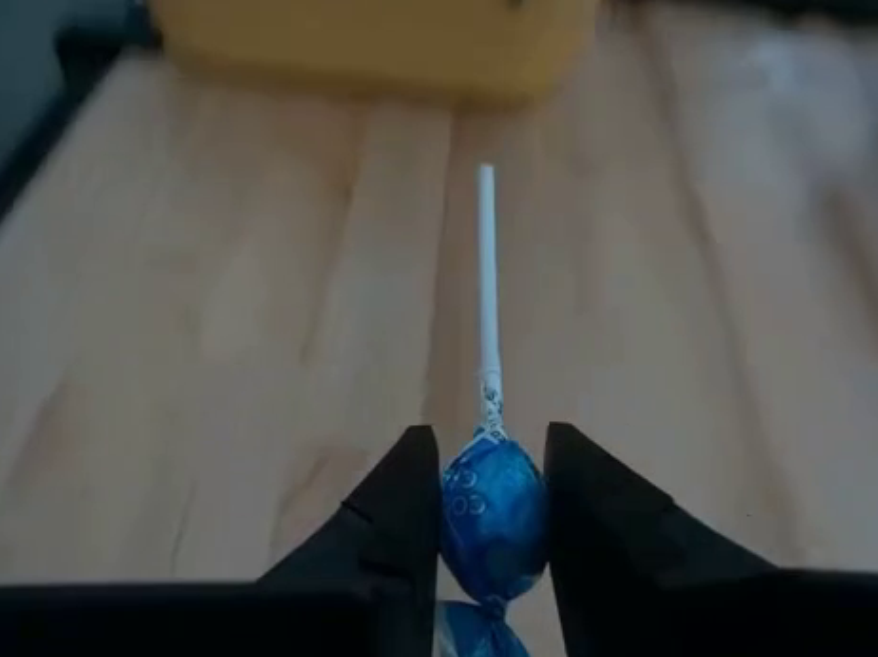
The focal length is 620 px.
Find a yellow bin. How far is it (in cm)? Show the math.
Location: (470, 50)
Opposite edges: (166, 52), (576, 52)
Span in pixels = 576 - 166 = 410 px
Physical span: about 23.6 cm
Distance from the camera = focal length * physical span / span in pixels = 620 * 23.6 / 410 = 35.7 cm
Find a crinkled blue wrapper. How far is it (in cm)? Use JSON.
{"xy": [495, 492], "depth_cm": 9.4}
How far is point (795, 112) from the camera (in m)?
0.394
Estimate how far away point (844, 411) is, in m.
0.259
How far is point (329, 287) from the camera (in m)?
0.271
